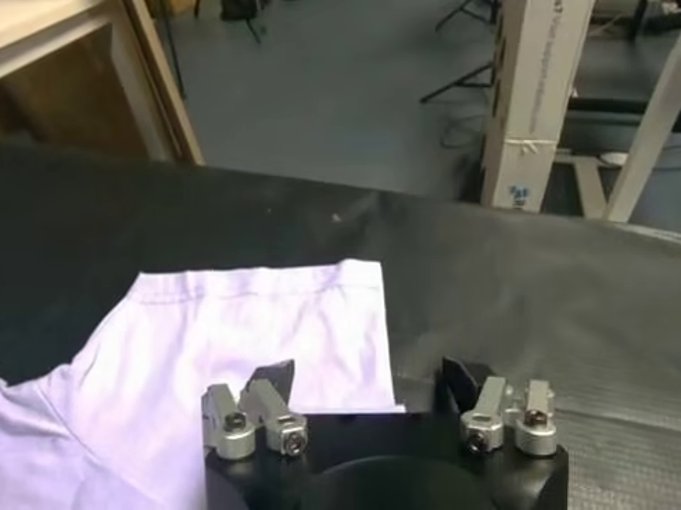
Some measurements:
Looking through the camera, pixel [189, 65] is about 106.3 in away.
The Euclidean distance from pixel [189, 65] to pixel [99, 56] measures 75.1 in.
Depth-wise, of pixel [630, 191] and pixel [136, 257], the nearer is pixel [136, 257].
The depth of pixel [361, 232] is 12.0 in.
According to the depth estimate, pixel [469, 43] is 102.4 in from the camera.
